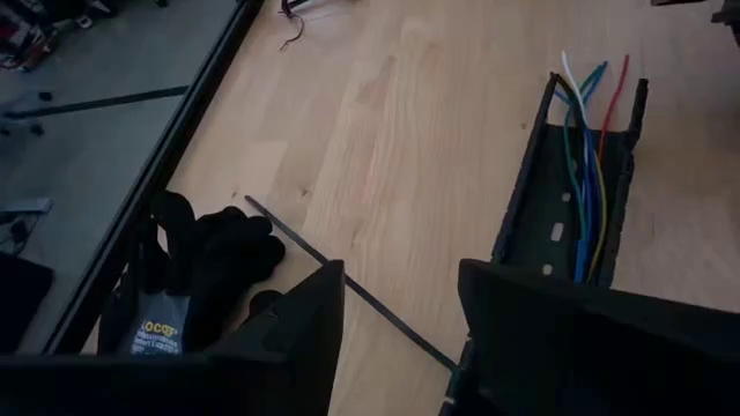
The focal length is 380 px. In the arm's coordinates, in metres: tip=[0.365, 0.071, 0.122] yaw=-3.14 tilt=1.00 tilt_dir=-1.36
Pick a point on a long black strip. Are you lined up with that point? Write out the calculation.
Long black strip: at (399, 324)
Where the gripper would land if lowered vertically: (459, 368)
Offset right in the image ≈ -0.032 m
Offset up in the image ≈ 0.028 m
Image right, in the arm's axes = (cos(yaw), sin(yaw)) = (cos(-3.14), sin(-3.14)) = (-1.000, -0.002)
Image up, in the arm's axes = (-sin(yaw), cos(yaw)) = (0.002, -1.000)
Move = offset right * image right + offset up * image up = -0.032 * (-1.000, -0.002) + 0.028 * (0.002, -1.000) = (0.032, -0.028) m
New position = tip + move = (0.365, 0.071) + (0.032, -0.028) = (0.397, 0.043) m
Length of the move = sqrt(0.032^2 + (-0.028)^2) = 0.043 m
Lined up (within 0.02 m)? 0.043 >= 0.02, so no
